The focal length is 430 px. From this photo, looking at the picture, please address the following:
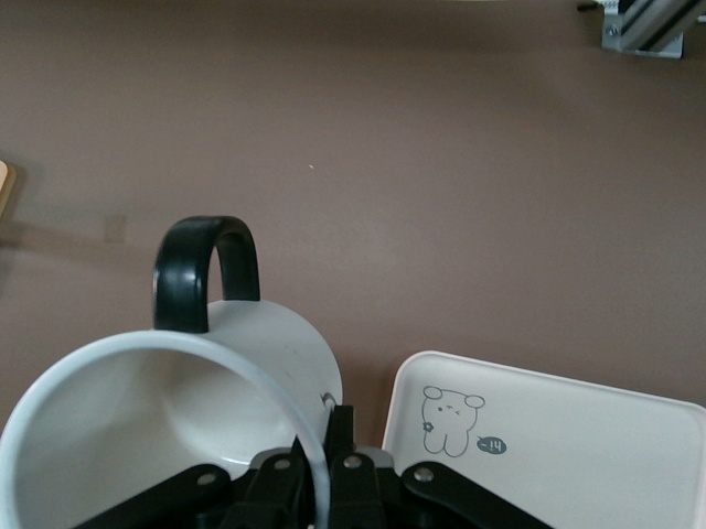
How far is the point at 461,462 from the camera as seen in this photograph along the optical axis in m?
0.409

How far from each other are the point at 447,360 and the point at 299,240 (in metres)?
0.189

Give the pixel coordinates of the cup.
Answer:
(167, 409)

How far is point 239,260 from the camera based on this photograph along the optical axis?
175 millimetres

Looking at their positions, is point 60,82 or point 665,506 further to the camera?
point 60,82

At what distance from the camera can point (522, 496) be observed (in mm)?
404

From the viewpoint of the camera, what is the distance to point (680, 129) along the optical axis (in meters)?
0.423

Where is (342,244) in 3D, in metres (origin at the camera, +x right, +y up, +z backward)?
(-0.014, 0.025, -0.432)

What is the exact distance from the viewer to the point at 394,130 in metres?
0.438

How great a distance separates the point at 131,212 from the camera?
446 millimetres

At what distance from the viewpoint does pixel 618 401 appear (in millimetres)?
406

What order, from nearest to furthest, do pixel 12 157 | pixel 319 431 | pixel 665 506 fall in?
1. pixel 319 431
2. pixel 665 506
3. pixel 12 157

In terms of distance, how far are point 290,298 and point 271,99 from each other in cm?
20.9

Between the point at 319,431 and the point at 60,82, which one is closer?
the point at 319,431

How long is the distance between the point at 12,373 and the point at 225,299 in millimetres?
406

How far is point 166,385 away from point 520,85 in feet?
1.404

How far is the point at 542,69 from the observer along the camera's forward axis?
0.435 m

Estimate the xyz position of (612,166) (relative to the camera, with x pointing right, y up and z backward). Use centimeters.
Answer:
(25.6, 10.2, -42.4)
